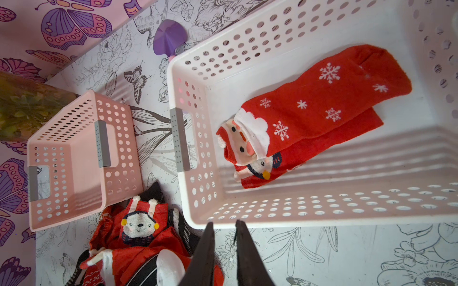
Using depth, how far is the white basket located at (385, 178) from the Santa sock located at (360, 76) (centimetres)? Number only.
11.1

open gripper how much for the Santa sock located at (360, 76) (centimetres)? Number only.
7.3

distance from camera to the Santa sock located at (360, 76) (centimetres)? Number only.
17.3

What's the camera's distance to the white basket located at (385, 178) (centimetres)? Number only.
18.4

